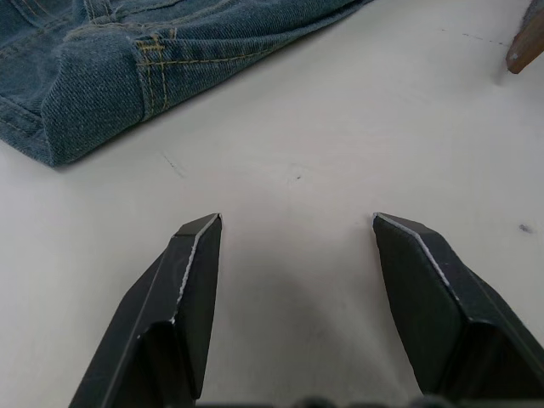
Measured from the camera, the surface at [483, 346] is 5.8 cm away.
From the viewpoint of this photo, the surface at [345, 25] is 16.9 cm away.
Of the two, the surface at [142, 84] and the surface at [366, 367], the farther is the surface at [142, 84].
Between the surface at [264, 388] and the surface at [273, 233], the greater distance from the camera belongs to the surface at [273, 233].
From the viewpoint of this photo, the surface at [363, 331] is 8.8 cm away.
